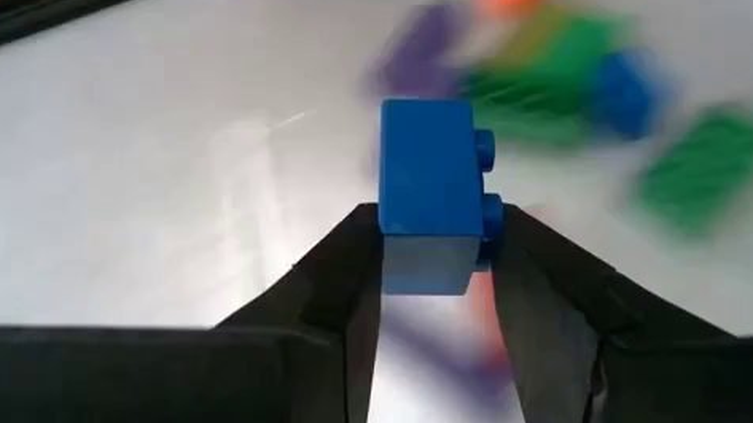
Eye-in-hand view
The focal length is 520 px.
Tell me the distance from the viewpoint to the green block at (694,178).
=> 23 cm.
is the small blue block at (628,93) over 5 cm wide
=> No.
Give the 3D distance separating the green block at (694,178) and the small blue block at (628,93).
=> 5 cm.
